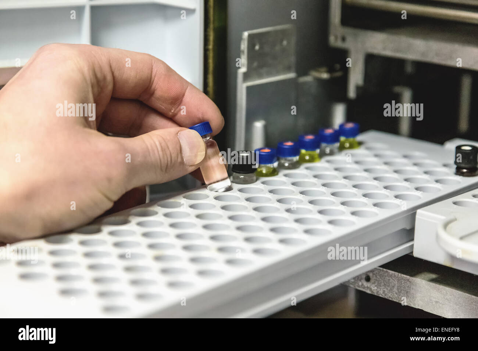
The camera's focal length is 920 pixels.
From where this photo was taken, how far away is the sample vial at (211, 160) in inches? Tell me briefly. -> 16.7 inches from the camera.
Compare the depth of the spot at (49, 300) and the spot at (294, 21); which is closer to the camera? Answer in a sentence. -> That would be the spot at (49, 300).
Has the spot at (435, 283) got more than 30 inches of space between it and the camera? -> Nope.
The spot at (81, 124) — depth in inches? Answer in a sentence. -> Its depth is about 15.0 inches.
The sample vial at (211, 160) is how far from the spot at (435, 283) in inches? Tell me briefly. -> Around 4.6 inches, point to point.
